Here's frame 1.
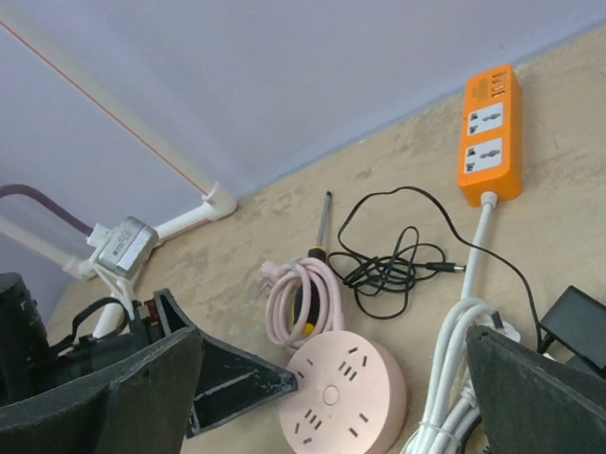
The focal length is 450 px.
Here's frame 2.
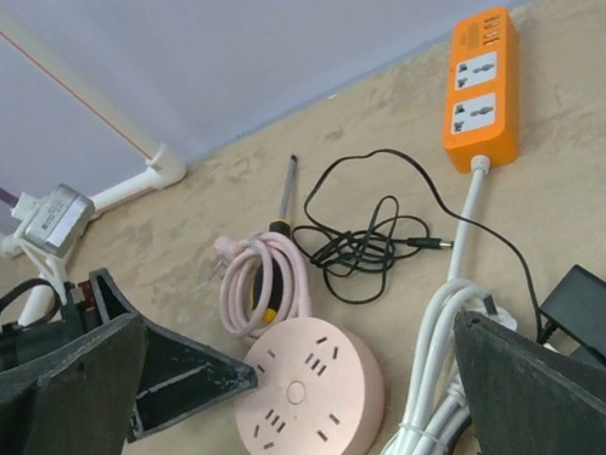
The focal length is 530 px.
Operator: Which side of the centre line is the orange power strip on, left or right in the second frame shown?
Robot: Right.
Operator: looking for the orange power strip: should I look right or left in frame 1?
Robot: Right.
